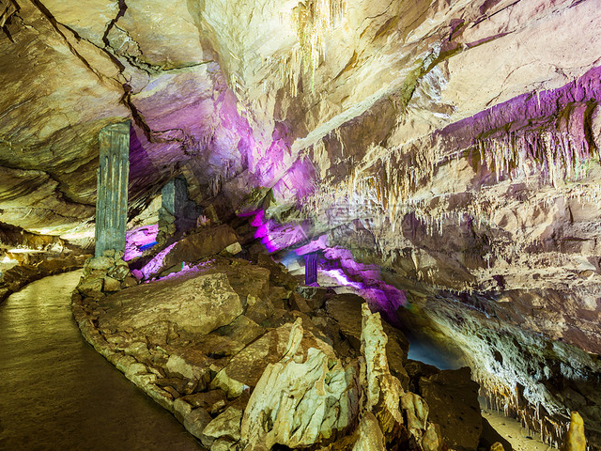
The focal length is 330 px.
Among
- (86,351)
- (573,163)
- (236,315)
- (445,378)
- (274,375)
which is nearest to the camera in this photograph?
(274,375)

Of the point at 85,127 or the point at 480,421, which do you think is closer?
the point at 480,421

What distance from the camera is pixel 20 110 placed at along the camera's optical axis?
830 cm

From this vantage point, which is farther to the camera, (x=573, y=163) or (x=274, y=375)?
(x=573, y=163)

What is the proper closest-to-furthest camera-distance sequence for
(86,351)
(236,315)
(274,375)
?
(274,375) → (86,351) → (236,315)

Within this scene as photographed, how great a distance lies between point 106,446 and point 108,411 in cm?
69

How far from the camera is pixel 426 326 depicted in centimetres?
1385

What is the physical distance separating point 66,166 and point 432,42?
11672 mm

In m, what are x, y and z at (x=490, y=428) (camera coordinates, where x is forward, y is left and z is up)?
(8.14, -5.13, -5.47)

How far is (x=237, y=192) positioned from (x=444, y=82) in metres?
10.8

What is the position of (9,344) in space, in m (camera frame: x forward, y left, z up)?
(6.00, 4.68, -1.95)

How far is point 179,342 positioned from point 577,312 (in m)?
8.05

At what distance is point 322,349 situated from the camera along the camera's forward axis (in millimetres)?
3821

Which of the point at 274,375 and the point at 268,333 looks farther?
the point at 268,333

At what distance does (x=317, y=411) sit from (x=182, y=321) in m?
3.95

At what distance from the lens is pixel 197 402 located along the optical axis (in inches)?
158

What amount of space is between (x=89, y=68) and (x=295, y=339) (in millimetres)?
7560

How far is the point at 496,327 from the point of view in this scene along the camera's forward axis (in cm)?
911

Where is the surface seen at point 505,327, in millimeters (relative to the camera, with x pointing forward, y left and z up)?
(8686, -5934, -2937)

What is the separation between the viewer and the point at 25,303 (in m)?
9.50

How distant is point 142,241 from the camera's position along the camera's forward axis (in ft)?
78.8

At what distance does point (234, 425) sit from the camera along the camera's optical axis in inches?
139

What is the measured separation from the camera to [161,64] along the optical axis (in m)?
7.88
